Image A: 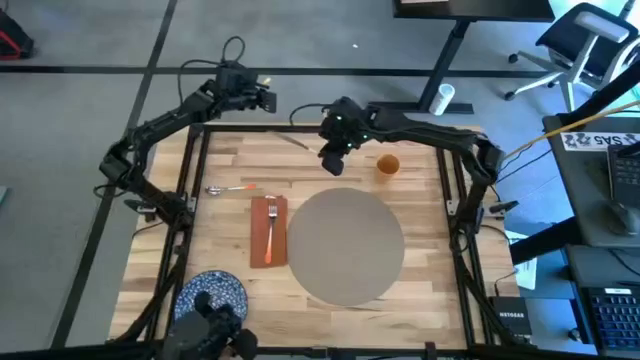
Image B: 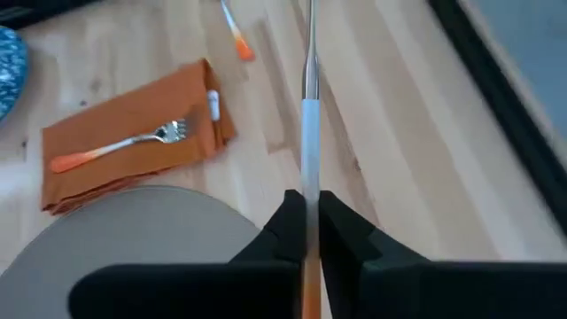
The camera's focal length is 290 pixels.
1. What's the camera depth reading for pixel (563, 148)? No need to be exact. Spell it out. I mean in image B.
Twenty-five centimetres.
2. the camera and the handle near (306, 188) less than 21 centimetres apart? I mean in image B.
Yes.
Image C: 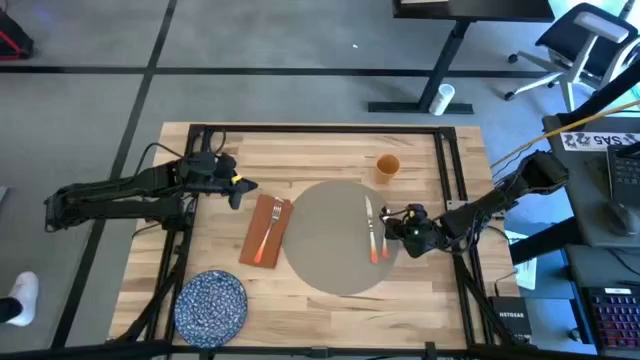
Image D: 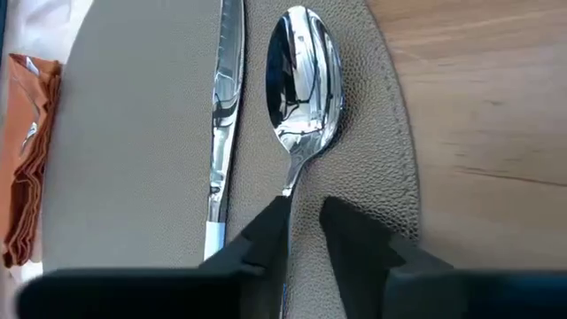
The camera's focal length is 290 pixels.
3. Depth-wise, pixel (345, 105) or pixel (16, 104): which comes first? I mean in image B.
Pixel (345, 105).
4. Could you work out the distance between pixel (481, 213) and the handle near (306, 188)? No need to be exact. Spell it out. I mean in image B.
Twenty-four centimetres.
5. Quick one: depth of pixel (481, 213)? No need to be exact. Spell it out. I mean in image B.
Twenty-six centimetres.
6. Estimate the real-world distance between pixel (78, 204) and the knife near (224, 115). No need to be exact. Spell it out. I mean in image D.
Twenty centimetres.
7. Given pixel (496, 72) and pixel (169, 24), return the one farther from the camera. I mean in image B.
Pixel (169, 24).
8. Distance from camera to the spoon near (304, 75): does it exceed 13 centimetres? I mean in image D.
No.
